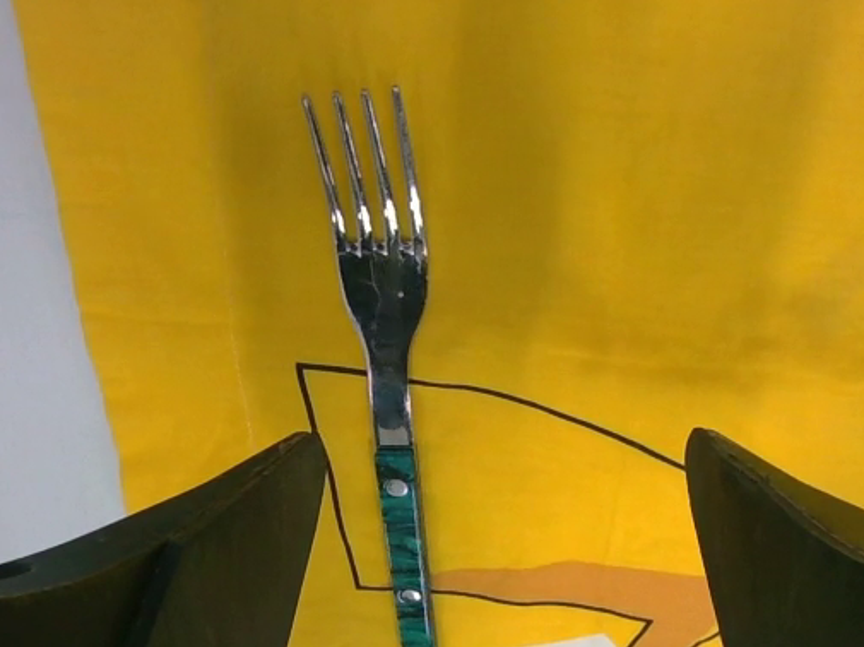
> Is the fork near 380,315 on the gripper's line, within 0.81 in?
no
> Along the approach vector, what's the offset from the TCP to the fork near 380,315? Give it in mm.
About 45 mm along the axis.
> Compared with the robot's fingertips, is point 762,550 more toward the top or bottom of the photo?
Point 762,550 is nearer the bottom of the photo than the robot's fingertips.
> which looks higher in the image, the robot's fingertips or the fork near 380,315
The fork near 380,315 is higher in the image.
